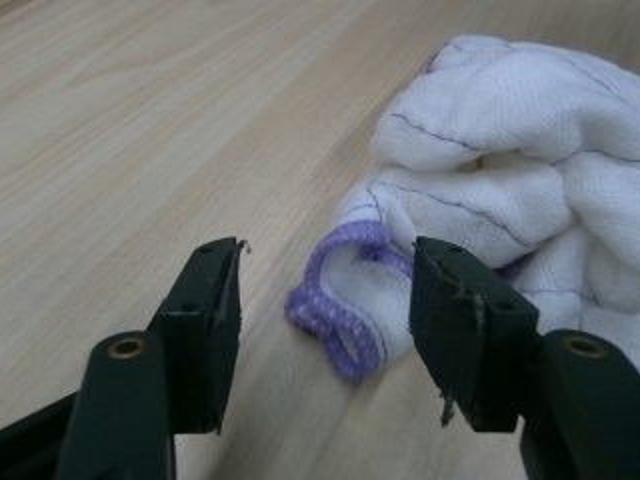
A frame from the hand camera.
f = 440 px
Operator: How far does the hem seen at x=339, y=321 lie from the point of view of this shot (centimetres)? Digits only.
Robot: 11.8
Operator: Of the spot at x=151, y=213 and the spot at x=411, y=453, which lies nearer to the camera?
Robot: spot at x=411, y=453
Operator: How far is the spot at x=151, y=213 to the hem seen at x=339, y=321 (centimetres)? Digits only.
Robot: 7.0
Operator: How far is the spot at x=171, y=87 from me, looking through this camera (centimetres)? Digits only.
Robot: 17.5
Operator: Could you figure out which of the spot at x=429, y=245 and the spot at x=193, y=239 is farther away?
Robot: spot at x=193, y=239
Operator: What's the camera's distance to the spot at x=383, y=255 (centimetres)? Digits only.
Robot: 12.9
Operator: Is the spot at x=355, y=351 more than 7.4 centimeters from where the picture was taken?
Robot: Yes.
